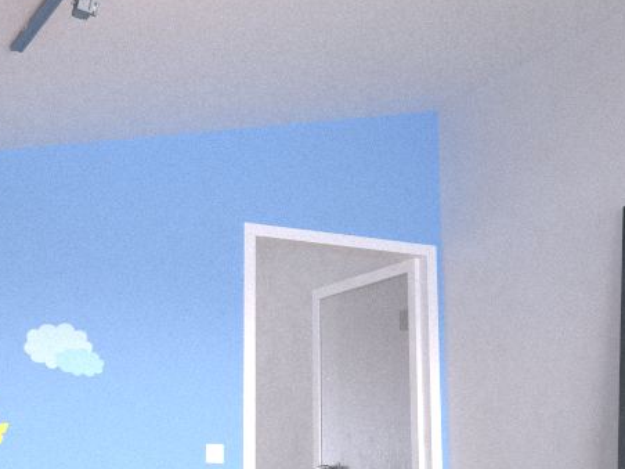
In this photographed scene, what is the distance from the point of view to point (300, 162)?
5748 millimetres

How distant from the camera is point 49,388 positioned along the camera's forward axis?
16.2ft

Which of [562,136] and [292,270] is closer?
[562,136]

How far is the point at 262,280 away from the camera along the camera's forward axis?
25.5 ft

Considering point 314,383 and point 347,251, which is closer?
point 347,251

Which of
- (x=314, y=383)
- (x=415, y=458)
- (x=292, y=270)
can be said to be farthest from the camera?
(x=292, y=270)

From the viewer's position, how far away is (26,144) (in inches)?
200

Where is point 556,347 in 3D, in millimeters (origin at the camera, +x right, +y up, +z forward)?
(1023, -478, 5191)

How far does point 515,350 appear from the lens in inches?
214

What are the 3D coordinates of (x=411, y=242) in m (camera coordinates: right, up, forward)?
(0.47, -0.04, 5.95)

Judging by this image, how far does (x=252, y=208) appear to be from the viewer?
5570 mm

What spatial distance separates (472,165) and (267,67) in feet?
4.98

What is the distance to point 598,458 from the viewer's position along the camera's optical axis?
16.0 ft

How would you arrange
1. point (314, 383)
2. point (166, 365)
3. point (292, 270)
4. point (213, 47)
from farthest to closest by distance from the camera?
point (292, 270)
point (314, 383)
point (166, 365)
point (213, 47)

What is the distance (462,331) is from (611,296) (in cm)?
101

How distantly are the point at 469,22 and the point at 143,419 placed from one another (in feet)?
6.83

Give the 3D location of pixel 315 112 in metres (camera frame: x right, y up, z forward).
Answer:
(0.01, 0.56, 5.66)

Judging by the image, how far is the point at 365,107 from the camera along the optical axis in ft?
18.9

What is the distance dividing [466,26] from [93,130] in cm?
157

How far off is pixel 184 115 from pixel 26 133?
2.21 feet

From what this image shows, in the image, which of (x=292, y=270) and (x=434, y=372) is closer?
(x=434, y=372)

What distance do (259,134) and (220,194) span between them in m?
0.36

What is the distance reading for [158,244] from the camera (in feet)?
17.4
